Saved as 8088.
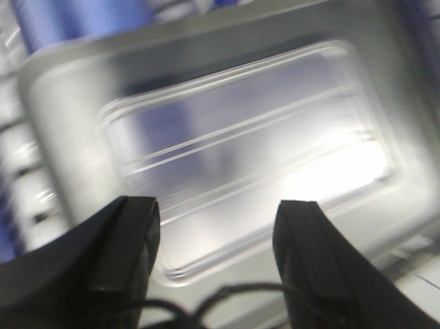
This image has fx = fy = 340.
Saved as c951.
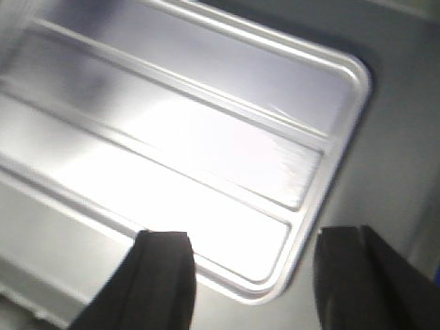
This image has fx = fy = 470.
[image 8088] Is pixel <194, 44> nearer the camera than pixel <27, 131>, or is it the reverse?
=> pixel <27, 131>
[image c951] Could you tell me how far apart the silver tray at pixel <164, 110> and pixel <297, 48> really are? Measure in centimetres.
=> 8.9 cm
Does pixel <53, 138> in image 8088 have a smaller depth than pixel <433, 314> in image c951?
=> no
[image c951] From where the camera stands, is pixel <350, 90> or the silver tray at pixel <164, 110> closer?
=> pixel <350, 90>
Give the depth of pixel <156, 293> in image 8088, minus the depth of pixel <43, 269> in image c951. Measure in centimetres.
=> -4.8 cm
